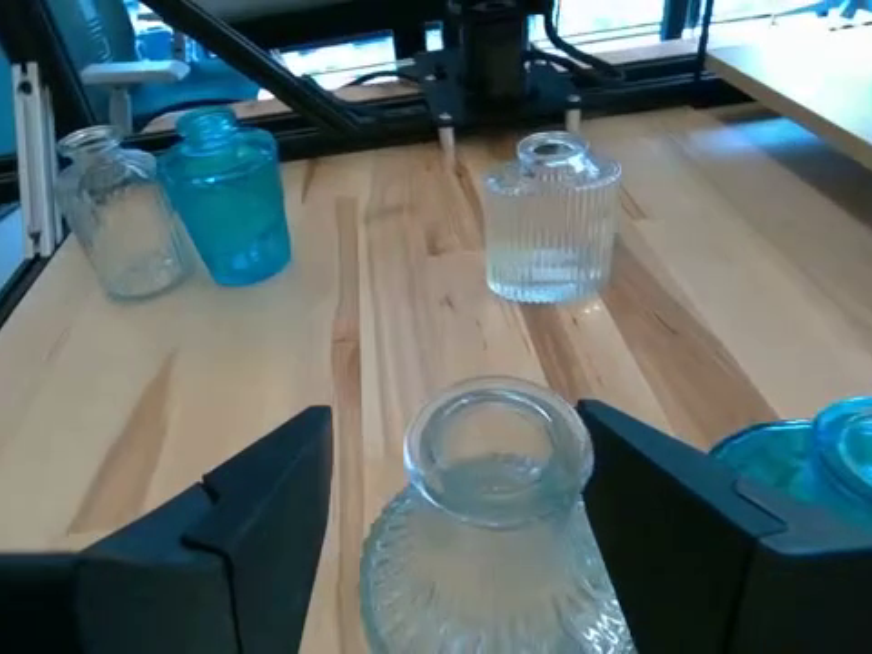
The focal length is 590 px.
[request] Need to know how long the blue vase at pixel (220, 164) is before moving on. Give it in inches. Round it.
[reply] ~4 in
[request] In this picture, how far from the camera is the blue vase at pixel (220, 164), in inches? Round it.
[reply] ~13 in
